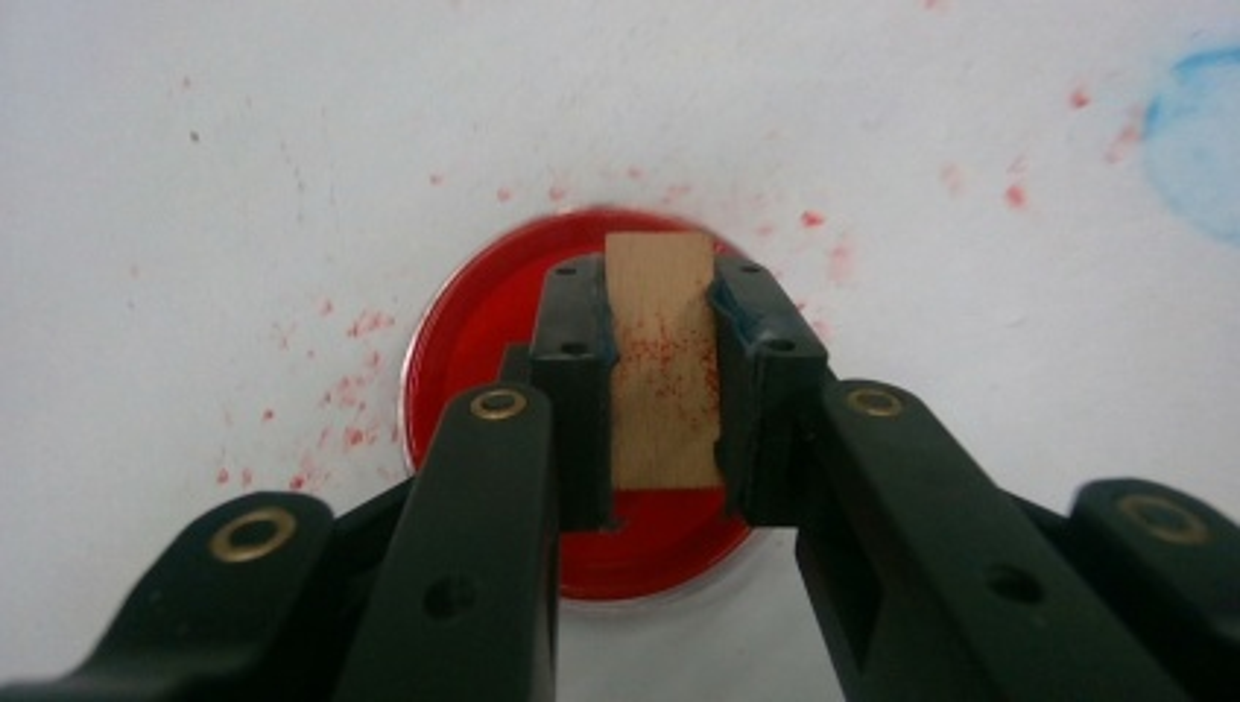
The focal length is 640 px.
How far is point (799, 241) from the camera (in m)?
0.141
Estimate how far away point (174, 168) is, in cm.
15.3
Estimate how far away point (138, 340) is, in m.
0.142
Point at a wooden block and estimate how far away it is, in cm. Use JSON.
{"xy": [659, 264], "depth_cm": 10.1}
